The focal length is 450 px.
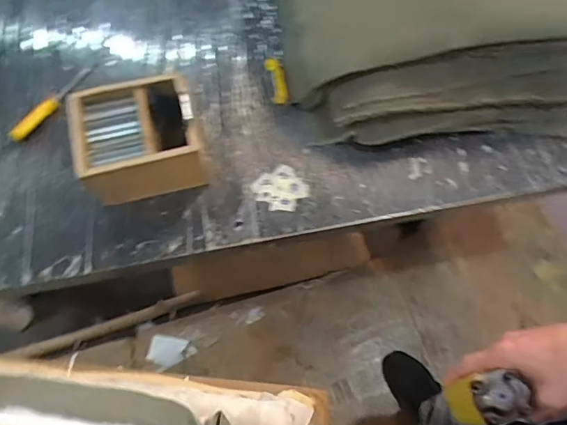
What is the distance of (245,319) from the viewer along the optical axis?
1448 mm

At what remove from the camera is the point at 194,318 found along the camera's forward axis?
1.443m

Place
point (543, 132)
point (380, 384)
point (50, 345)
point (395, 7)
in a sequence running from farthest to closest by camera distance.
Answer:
1. point (50, 345)
2. point (380, 384)
3. point (395, 7)
4. point (543, 132)

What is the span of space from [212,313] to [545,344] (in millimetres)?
1146

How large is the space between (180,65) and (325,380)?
0.916 meters

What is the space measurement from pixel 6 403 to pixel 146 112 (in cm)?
54.7

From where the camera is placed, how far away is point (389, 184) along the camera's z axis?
95.1 cm

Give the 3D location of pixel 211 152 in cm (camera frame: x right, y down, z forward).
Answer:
(-15.2, -12.6, 95.9)

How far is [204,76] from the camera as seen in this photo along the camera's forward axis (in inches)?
41.04

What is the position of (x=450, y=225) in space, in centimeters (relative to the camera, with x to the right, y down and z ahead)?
(53.3, 4.1, 144.6)

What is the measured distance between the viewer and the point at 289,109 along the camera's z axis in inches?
39.56

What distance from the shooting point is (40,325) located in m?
1.618

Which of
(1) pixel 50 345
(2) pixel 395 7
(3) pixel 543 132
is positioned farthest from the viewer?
(1) pixel 50 345

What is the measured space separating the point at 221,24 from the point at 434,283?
0.957 m

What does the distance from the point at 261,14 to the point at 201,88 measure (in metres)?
0.277

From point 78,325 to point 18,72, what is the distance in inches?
39.34

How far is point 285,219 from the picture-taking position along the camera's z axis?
0.914 metres

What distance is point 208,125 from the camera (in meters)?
0.994

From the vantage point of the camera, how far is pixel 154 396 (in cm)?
50.2

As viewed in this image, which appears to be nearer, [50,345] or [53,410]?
[53,410]

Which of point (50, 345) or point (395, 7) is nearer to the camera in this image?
point (395, 7)

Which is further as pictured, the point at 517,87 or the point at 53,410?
the point at 517,87

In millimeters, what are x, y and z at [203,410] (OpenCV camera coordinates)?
(-91, 223, 513)
